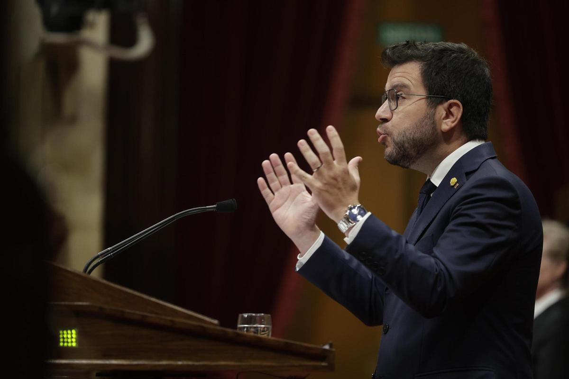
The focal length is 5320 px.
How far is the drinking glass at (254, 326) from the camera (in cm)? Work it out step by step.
Edge pixels: (237, 322), (272, 325)
Real size ≈ 6.7 cm
Size in pixels = sqrt((272 - 237)^2 + (325 - 322)^2) = 35 px
Depth = focal length * real size / size in pixels = 5320 * 6.7 / 35 = 1018.4 cm
